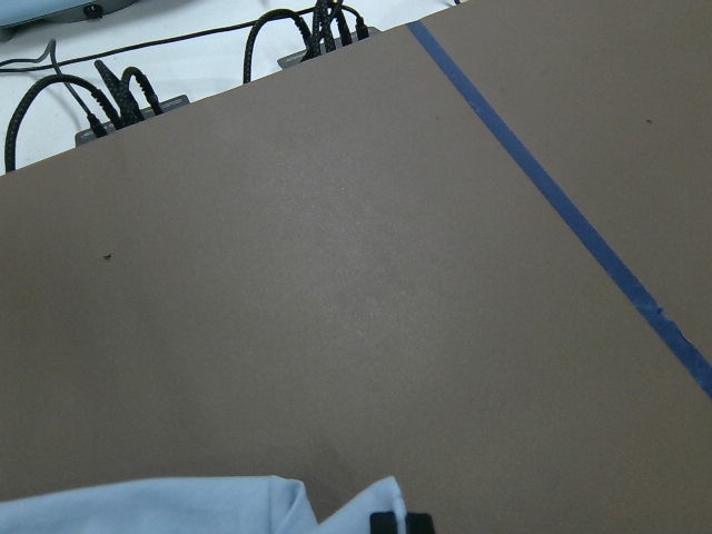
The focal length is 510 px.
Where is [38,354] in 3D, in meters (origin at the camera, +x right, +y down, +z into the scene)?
(-0.144, 0.040, 0.232)

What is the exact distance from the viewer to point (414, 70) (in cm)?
31.1

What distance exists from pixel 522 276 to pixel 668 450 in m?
0.091

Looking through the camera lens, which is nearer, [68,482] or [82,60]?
[68,482]

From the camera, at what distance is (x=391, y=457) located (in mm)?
206

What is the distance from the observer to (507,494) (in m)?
0.199

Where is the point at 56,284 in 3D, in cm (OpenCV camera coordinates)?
(-14.6, 0.9, 24.9)

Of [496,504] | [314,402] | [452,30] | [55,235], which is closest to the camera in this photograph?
[496,504]

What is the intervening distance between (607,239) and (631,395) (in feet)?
0.251

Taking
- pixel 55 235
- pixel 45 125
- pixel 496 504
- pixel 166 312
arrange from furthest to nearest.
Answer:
pixel 45 125
pixel 55 235
pixel 166 312
pixel 496 504

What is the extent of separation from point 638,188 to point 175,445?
25.3cm

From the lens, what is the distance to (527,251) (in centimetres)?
24.9

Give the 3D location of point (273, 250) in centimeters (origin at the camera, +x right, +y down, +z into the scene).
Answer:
(-4.2, -0.7, 25.4)

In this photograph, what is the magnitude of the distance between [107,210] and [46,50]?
1.037 ft

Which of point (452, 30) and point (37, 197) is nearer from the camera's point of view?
point (37, 197)

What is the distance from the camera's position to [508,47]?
318mm

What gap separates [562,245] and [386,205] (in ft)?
0.290

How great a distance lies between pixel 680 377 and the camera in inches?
8.57

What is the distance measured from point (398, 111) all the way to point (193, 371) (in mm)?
179

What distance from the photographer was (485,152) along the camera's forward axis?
0.279 m

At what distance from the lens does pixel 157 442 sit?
0.212 metres

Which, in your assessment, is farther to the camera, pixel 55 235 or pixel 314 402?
pixel 55 235

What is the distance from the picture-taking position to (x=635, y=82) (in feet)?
0.988
